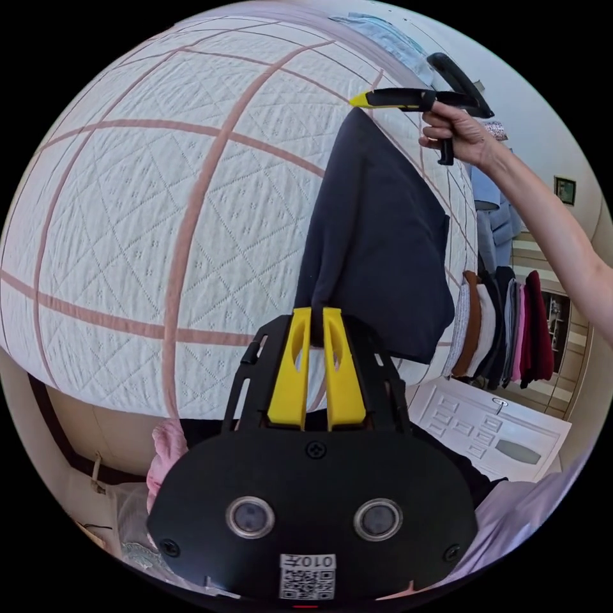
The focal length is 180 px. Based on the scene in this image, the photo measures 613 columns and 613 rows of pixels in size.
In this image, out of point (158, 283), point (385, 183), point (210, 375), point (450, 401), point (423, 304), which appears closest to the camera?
point (158, 283)

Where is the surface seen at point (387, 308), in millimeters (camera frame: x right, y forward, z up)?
(99, 211, 5)

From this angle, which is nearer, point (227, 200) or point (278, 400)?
point (278, 400)

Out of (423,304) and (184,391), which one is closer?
(184,391)

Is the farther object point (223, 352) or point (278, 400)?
point (223, 352)

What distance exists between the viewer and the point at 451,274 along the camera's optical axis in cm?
35.5

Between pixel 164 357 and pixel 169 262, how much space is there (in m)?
0.074

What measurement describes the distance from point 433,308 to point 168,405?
375 millimetres

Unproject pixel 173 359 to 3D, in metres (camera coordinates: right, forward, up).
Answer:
(-0.107, 0.115, -0.038)

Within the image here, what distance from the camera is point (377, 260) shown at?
19.2 cm

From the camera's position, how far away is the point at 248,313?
143 millimetres

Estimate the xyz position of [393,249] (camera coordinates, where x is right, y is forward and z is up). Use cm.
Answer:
(10.8, 20.3, 7.9)

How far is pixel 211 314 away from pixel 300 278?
0.265ft

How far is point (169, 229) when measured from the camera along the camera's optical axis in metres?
0.099

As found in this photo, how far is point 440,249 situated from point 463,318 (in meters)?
0.275

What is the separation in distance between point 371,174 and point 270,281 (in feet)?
0.588

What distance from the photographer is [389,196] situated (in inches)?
7.35

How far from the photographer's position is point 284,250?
148 millimetres

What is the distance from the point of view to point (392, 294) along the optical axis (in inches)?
8.28

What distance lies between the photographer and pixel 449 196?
0.327 metres

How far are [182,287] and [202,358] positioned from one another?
0.191 ft

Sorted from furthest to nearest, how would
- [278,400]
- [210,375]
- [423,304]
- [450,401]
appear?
[450,401]
[423,304]
[210,375]
[278,400]

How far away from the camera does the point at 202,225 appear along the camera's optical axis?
0.111 m
